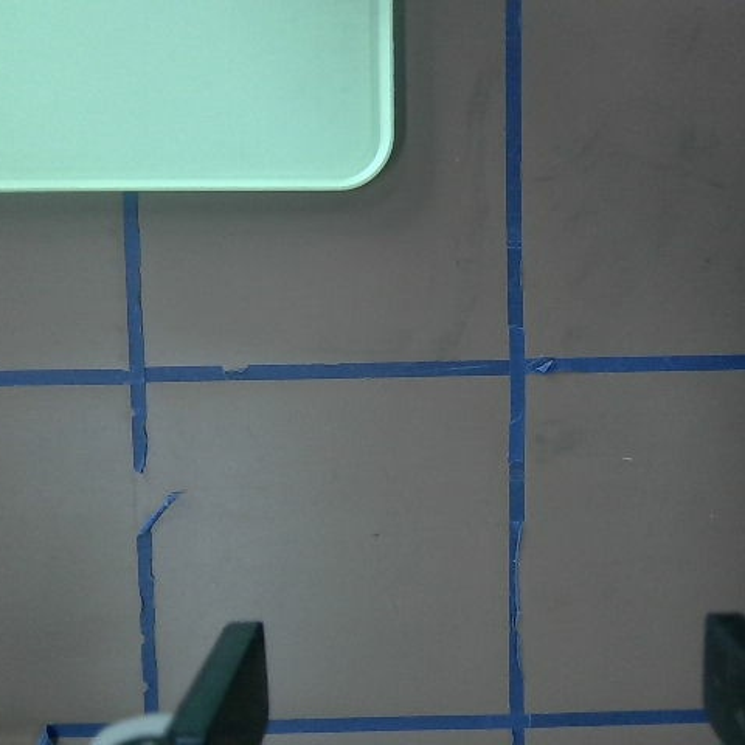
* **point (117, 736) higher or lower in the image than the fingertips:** lower
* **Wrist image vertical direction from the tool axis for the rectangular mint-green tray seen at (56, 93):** up
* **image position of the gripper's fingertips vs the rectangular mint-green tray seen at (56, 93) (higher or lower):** lower
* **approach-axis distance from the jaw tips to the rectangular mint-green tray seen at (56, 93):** 302 mm
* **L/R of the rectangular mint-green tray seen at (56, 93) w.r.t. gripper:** left
